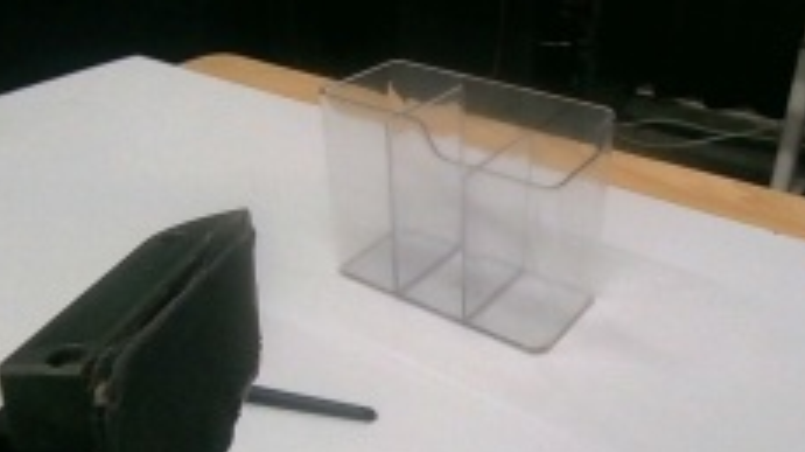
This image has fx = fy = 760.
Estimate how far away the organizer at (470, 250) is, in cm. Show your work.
Actual size ≈ 13.2 cm
Opposite edges: (329, 173), (595, 235)
Size in pixels = √((595 − 329)² + (235 − 173)²) = 273 px
Distance from the camera = focal length × actual size / size in pixels = 760 × 13.2 / 273 = 36.7 cm
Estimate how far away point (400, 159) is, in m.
0.34
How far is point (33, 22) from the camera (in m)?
1.12
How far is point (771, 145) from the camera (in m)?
2.07
